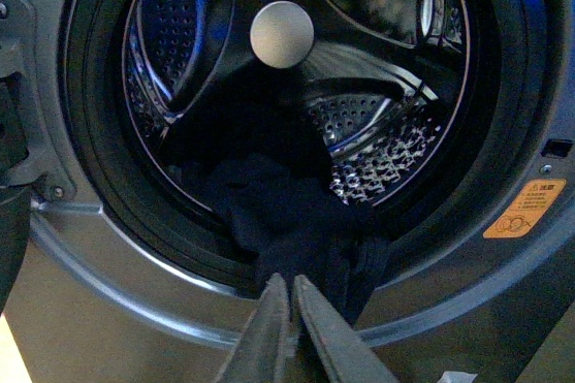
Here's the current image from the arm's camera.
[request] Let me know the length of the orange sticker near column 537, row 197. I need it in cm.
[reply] 6.4 centimetres.
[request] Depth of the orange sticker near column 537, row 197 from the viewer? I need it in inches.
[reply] 13.8 inches.
